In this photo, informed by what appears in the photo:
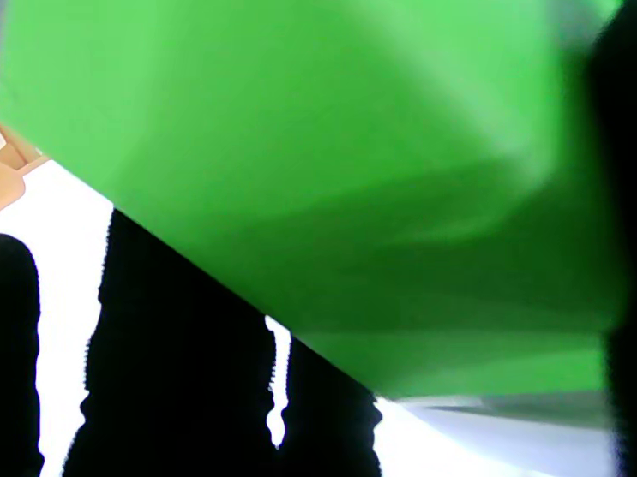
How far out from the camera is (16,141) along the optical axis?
15.15 inches

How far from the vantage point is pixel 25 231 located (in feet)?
1.238

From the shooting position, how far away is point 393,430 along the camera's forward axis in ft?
1.835

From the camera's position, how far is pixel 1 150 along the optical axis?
1.239ft

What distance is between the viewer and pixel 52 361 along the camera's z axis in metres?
0.367
